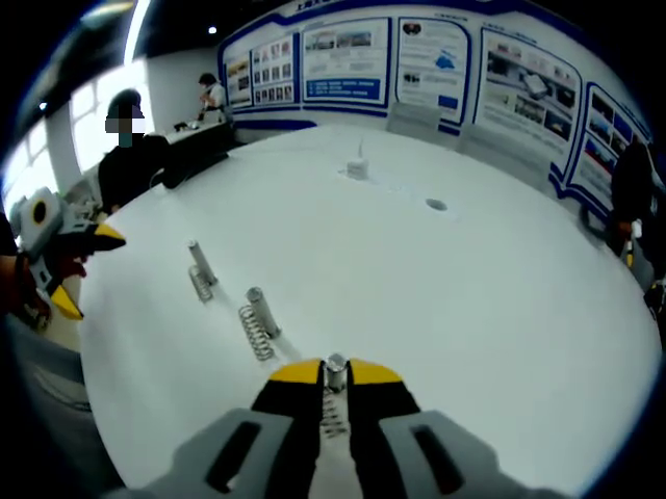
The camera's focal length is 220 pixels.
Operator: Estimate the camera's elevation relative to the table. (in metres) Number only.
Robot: 0.175
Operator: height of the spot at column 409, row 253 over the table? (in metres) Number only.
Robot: 0.000
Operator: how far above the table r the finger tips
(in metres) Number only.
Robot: 0.044
